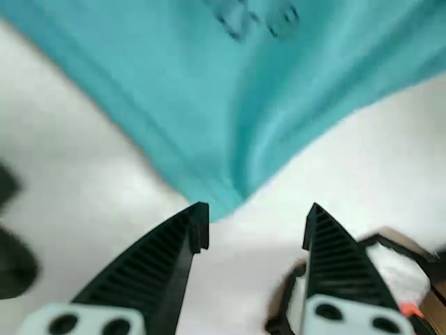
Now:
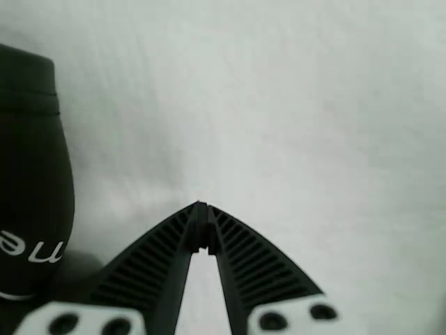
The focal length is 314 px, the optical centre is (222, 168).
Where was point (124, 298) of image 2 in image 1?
on the gripper
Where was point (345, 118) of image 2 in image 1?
out of view
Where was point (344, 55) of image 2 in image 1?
out of view
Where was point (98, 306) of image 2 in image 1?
on the gripper
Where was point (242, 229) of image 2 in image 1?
on the gripper
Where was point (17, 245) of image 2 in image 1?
out of view
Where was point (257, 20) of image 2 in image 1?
out of view
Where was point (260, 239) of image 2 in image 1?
on the gripper
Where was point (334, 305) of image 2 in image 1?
on the gripper
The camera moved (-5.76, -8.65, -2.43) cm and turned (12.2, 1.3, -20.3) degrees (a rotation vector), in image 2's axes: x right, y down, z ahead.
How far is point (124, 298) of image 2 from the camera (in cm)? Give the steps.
Same point in image 1: it moves with the camera, so can't triangulate
Depth by eye ≈ 8.2 cm
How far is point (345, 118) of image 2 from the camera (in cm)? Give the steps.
Same point in image 1: out of view, so can't triangulate
Depth by eye ≈ 12.7 cm
